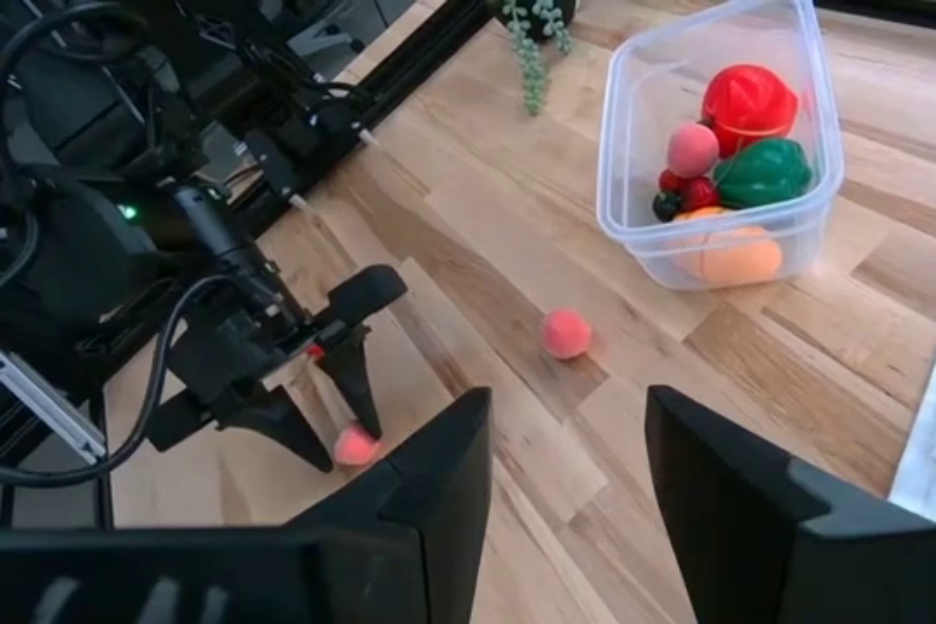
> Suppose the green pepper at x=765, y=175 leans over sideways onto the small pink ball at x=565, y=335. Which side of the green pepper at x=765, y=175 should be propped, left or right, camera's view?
Left.
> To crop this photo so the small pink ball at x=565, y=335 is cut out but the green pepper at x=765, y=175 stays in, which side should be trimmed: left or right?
Left.
